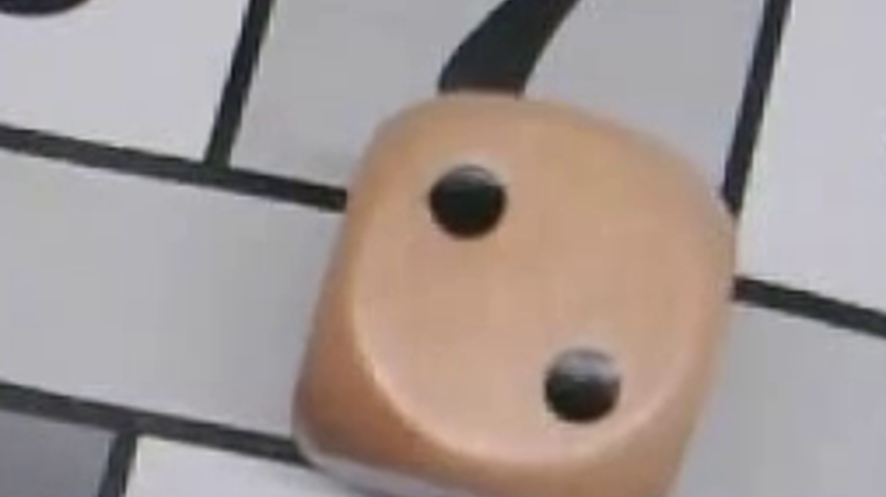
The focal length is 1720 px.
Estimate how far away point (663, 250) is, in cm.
12.5
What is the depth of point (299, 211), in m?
0.154
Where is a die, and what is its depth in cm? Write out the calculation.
Pixel: (523, 309)
Edge pixels: (330, 259), (713, 372)
Apparent size = √((713 − 330)² + (372 − 259)²) = 399 px
Real size ≈ 2.9 cm
Depth = focal length × real size ÷ apparent size = 1720 × 2.9 ÷ 399 = 12.5 cm
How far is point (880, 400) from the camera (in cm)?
15.0
